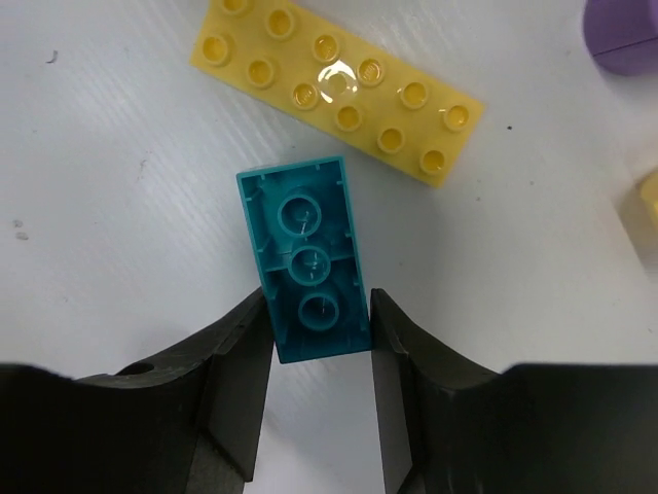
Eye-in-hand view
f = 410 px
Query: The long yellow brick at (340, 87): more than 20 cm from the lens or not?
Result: no
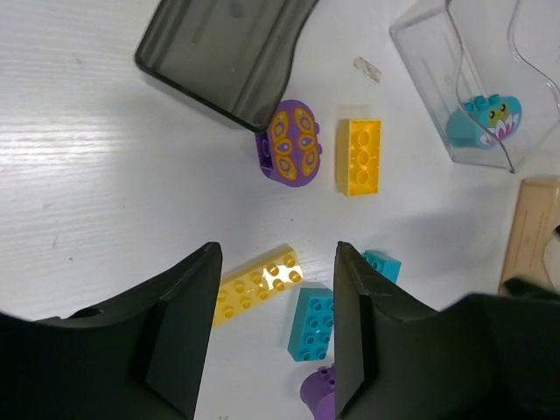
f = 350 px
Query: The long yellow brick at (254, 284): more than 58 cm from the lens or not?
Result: no
